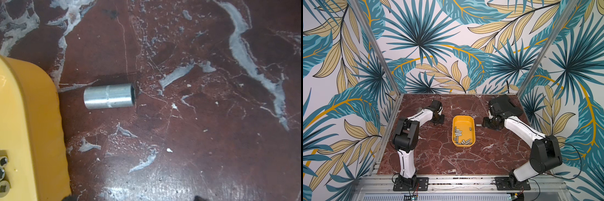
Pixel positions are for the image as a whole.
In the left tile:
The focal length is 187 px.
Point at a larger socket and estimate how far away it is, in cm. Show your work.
Location: (110, 96)
Edges: (83, 99), (134, 94)
Span in pixels = sqrt((134 - 83)^2 + (99 - 94)^2) = 51 px
Actual span ≈ 4.8 cm
Depth = focal length * actual span / span in pixels = 187 * 4.8 / 51 = 17.6 cm
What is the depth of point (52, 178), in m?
0.166
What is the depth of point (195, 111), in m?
0.172
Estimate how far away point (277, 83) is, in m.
0.156
